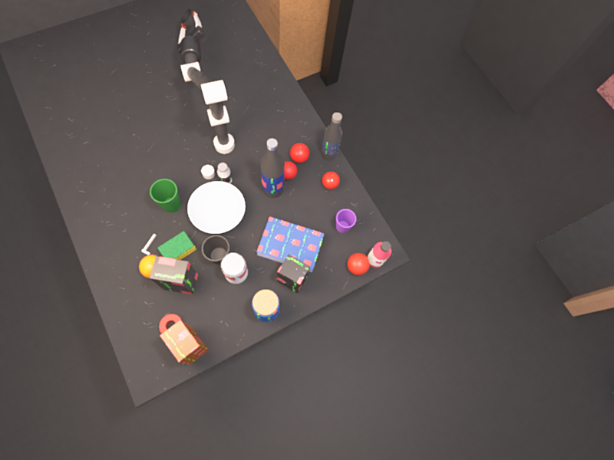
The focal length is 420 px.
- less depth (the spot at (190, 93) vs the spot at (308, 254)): the spot at (308, 254)
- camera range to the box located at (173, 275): 3.9ft
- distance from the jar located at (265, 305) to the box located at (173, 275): 0.9ft
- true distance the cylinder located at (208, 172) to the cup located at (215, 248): 0.9ft
